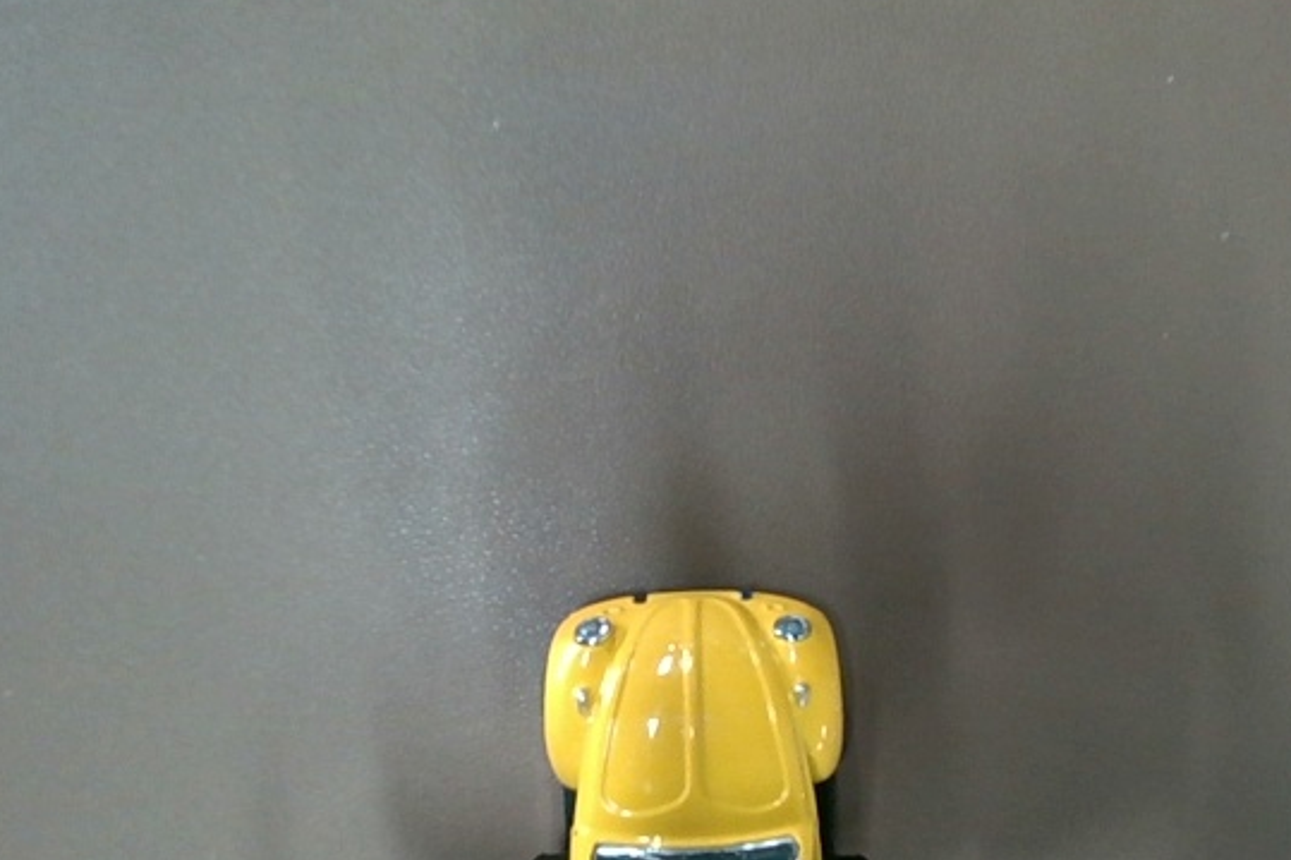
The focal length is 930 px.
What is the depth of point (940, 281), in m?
0.156
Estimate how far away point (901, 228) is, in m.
0.155
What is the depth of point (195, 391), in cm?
15.1
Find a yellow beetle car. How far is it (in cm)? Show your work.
Position in the image: (693, 734)
Opposite edges: (571, 855), (820, 855)
Apparent span = 820 - 571 = 249 px
Physical span ≈ 3.5 cm
Distance from the camera = focal length × physical span / apparent span = 930 × 3.5 / 249 = 13.1 cm
